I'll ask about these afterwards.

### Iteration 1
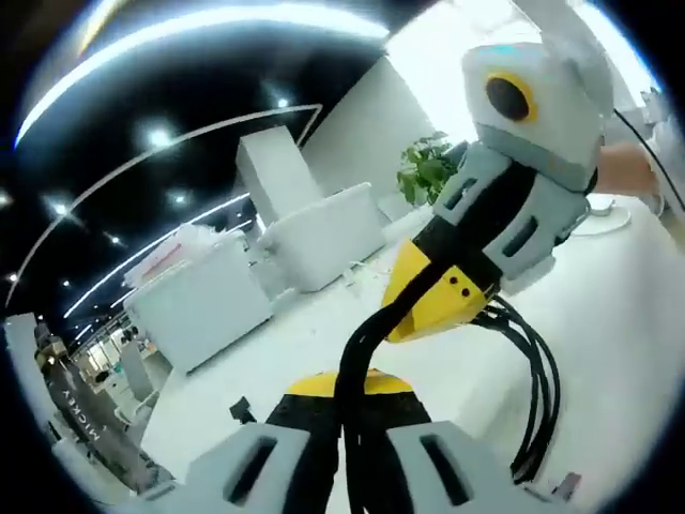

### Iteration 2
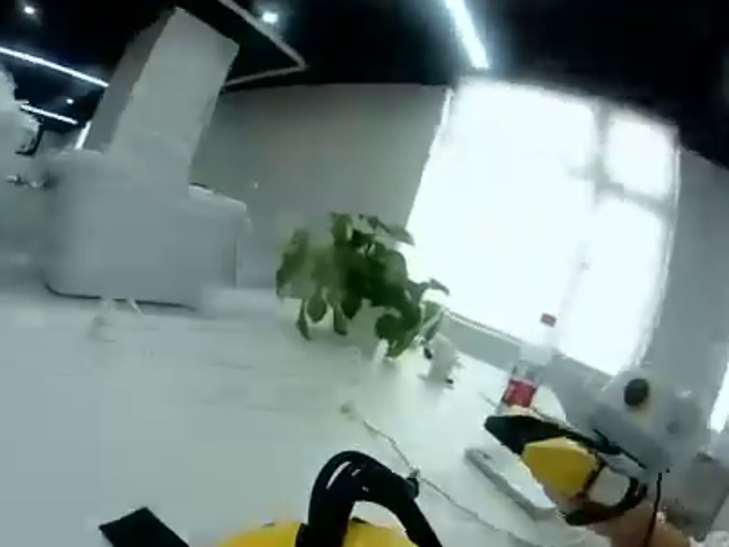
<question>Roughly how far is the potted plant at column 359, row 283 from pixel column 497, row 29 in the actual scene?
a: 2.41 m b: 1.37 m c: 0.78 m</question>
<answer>a: 2.41 m</answer>
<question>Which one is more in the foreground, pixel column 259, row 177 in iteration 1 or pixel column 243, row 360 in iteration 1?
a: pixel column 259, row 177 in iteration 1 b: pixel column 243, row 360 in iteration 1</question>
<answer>b: pixel column 243, row 360 in iteration 1</answer>
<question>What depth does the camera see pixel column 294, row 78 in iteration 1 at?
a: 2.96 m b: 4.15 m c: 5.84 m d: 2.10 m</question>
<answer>d: 2.10 m</answer>
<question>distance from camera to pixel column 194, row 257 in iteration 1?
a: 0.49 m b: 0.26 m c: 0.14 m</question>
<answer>a: 0.49 m</answer>
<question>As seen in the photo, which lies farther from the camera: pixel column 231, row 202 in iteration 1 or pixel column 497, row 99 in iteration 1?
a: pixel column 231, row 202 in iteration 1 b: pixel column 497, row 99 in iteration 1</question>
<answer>a: pixel column 231, row 202 in iteration 1</answer>
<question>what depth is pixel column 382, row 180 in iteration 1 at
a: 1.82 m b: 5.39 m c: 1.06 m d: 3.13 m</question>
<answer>d: 3.13 m</answer>
